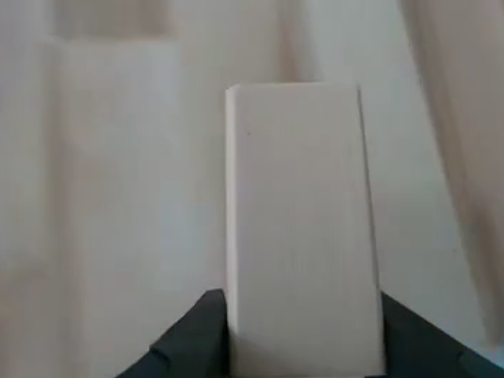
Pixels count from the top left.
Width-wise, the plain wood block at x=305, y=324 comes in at 2.7 cm.
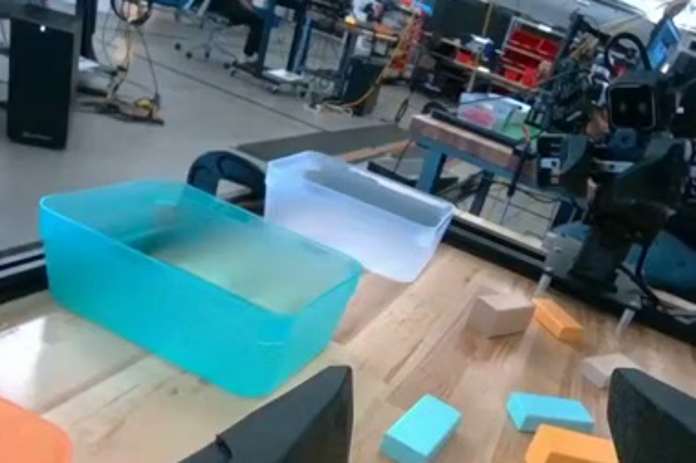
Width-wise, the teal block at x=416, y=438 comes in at 3.3 cm.
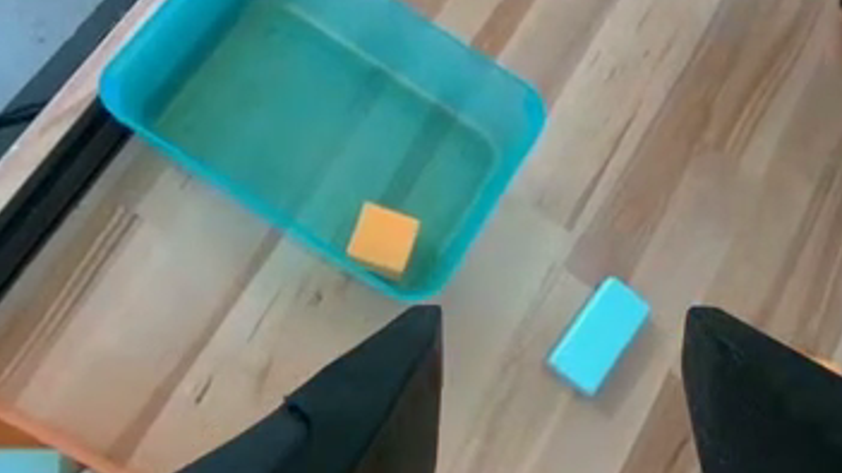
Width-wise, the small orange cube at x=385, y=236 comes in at 2.9 cm.
